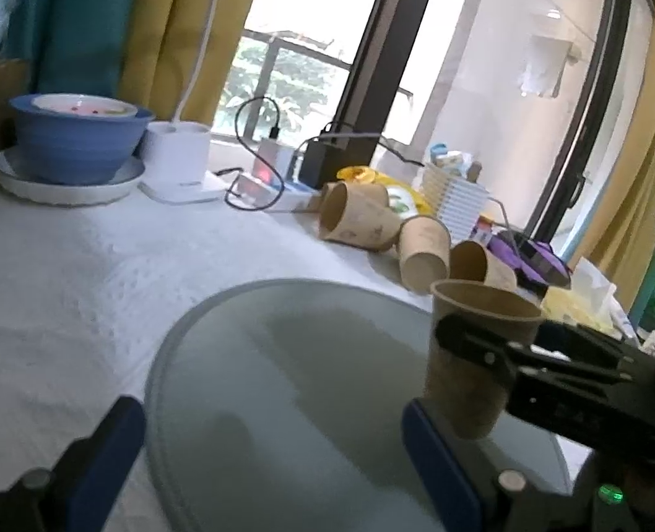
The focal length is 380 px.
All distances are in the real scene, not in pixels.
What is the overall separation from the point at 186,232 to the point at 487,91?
104.55 inches

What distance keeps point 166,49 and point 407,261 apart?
372mm

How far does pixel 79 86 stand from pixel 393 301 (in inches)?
17.58

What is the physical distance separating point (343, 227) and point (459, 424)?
27.1 centimetres

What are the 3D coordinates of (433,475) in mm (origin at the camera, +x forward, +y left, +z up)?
(88, -30, -55)

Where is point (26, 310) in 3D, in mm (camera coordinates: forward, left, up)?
(174, 180, -23)

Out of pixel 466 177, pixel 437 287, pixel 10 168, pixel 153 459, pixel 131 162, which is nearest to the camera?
pixel 153 459

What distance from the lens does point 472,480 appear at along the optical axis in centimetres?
7.4

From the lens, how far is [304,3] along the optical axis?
190.9 cm

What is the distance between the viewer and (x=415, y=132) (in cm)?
230.8

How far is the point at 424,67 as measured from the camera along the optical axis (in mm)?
2200

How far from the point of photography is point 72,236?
0.862ft

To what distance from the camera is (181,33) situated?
364 mm

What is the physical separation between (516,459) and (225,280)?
26.5 centimetres

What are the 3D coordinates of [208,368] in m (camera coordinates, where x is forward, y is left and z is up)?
(0.201, 0.066, -0.058)

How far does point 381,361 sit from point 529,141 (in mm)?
2306

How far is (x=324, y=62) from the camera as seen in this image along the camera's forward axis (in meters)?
2.129

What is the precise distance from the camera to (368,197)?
0.452m

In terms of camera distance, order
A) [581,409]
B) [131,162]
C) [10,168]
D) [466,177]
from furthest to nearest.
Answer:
1. [466,177]
2. [131,162]
3. [10,168]
4. [581,409]

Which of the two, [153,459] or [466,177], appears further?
[466,177]

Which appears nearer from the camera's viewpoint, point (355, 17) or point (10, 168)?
point (10, 168)

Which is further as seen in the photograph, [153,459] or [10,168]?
[10,168]

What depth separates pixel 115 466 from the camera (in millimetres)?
77
